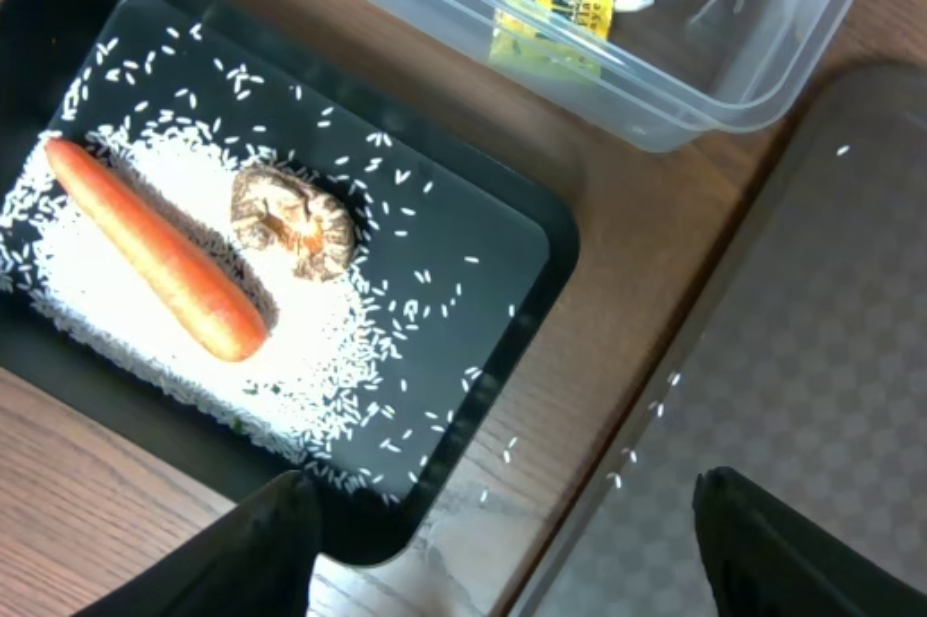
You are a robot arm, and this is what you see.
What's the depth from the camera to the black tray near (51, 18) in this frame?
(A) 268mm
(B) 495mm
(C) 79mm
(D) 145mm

(A) 268mm

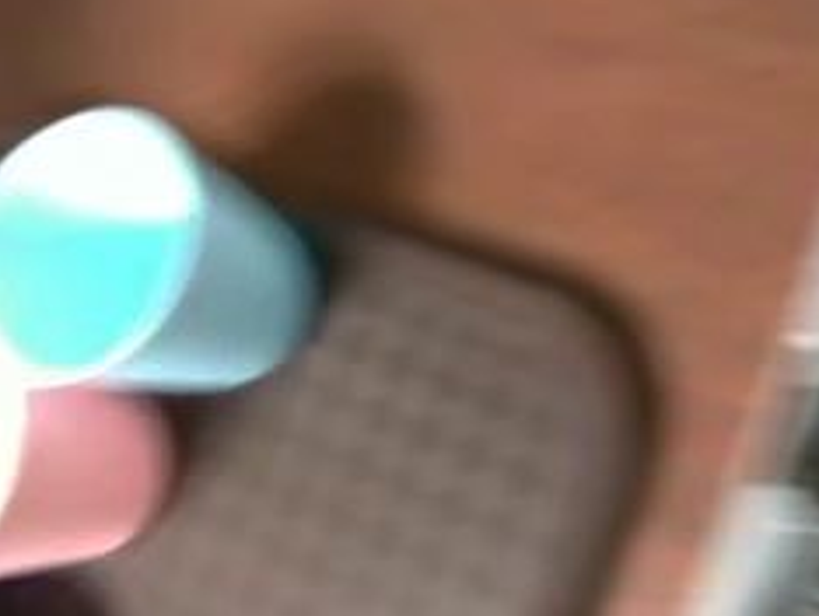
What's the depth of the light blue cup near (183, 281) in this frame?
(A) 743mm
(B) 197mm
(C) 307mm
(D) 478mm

(C) 307mm

